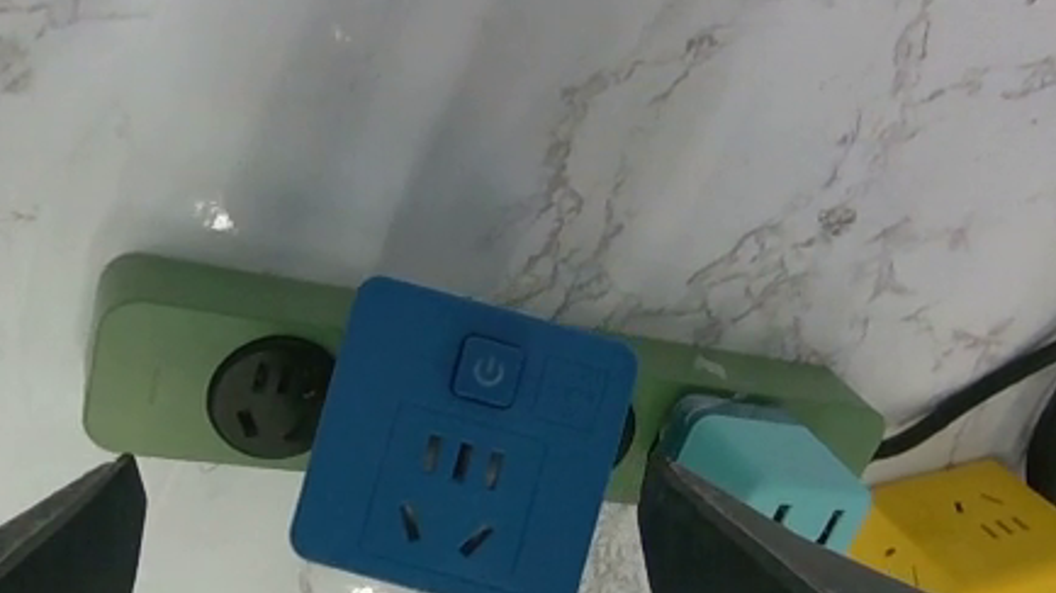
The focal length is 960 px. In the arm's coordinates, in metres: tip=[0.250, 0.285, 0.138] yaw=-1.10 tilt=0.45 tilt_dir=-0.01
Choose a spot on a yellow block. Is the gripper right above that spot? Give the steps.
Yellow block: at (964, 533)
Going straight down, the gripper lands at: (343, 361)
Offset right in the image ~ 0.229 m
Offset up in the image ~ -0.126 m
Image right, in the arm's axes = (cos(yaw), sin(yaw)) = (cos(-1.10), sin(-1.10)) = (0.454, -0.891)
Image up, in the arm's axes = (-sin(yaw), cos(yaw)) = (0.891, 0.454)
Move = offset right * image right + offset up * image up = 0.229 * (0.454, -0.891) + (-0.126) * (0.891, 0.454) = (-0.008, -0.261) m
New position = tip + move = (0.250, 0.285) + (-0.008, -0.261) = (0.242, 0.024) m
Distance to move = sqrt((-0.008)**2 + (-0.261)**2) = 0.261 m
Lined up (within 0.02 m)? 0.261 >= 0.02, so no
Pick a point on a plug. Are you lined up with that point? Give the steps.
Plug: at (748, 448)
Going straight down, the gripper lands at: (343, 361)
Offset right in the image ~ 0.114 m
Offset up in the image ~ -0.054 m
Image right, in the arm's axes = (cos(yaw), sin(yaw)) = (cos(-1.10), sin(-1.10)) = (0.454, -0.891)
Image up, in the arm's axes = (-sin(yaw), cos(yaw)) = (0.891, 0.454)
Move = offset right * image right + offset up * image up = 0.114 * (0.454, -0.891) + (-0.054) * (0.891, 0.454) = (0.004, -0.126) m
New position = tip + move = (0.250, 0.285) + (0.004, -0.126) = (0.254, 0.159) m
Distance to move = sqrt(0.004**2 + (-0.126)**2) = 0.126 m
Lined up (within 0.02 m)? 0.126 >= 0.02, so no
